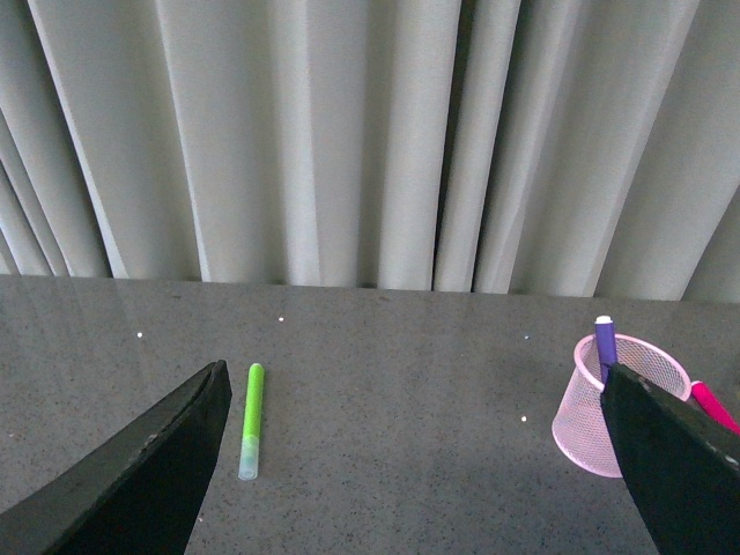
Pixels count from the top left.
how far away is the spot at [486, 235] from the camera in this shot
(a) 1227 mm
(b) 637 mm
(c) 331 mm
b

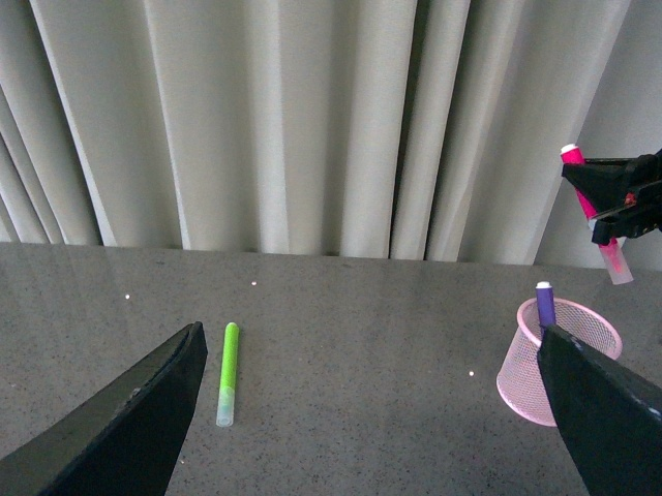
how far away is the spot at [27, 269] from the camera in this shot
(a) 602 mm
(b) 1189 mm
a

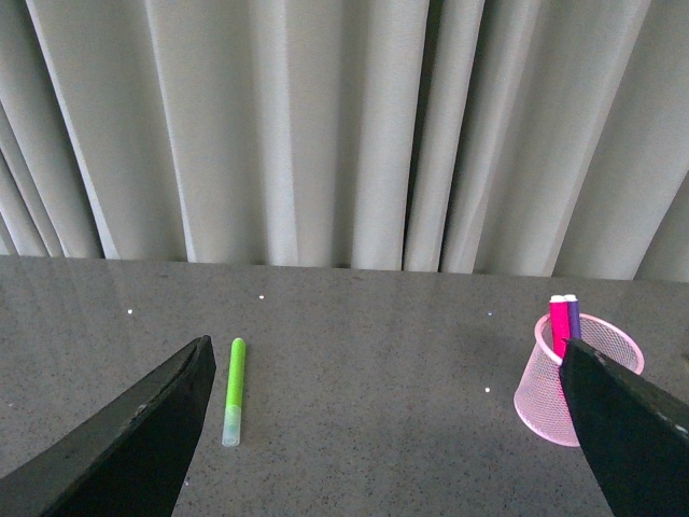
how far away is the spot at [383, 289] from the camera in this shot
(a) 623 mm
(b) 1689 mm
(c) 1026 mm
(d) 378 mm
a

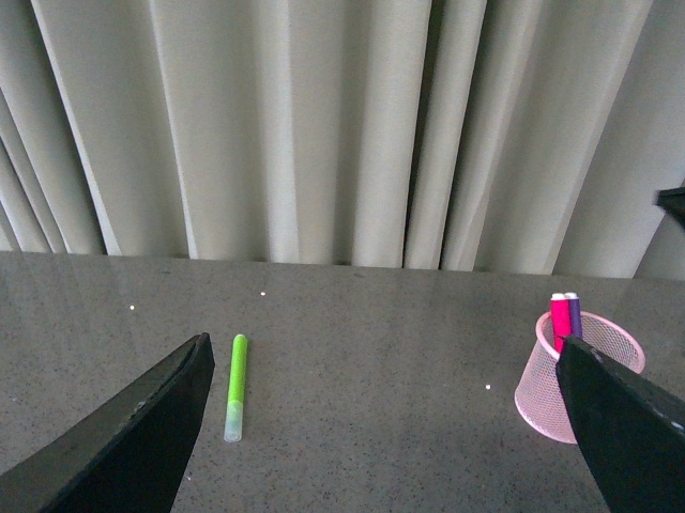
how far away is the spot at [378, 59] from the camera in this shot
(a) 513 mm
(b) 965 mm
a

